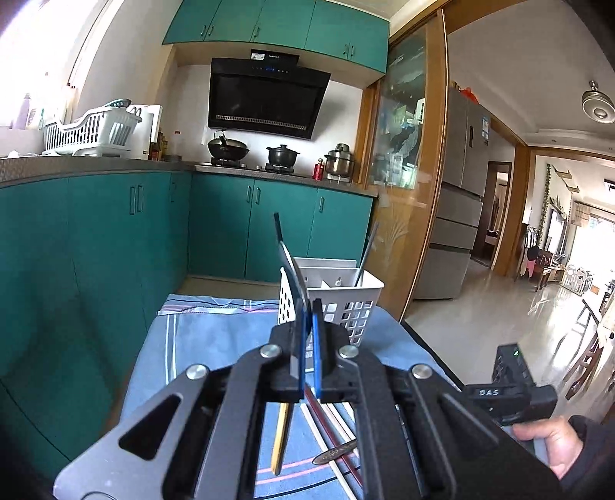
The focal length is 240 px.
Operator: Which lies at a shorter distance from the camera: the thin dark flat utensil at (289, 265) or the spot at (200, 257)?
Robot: thin dark flat utensil at (289, 265)
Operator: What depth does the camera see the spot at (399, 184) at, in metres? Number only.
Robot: 1.38
